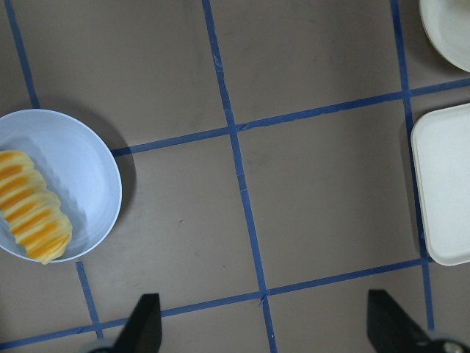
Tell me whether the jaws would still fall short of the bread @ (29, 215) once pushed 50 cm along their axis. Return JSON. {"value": false}
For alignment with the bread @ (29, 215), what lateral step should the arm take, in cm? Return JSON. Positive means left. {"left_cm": 26.8}
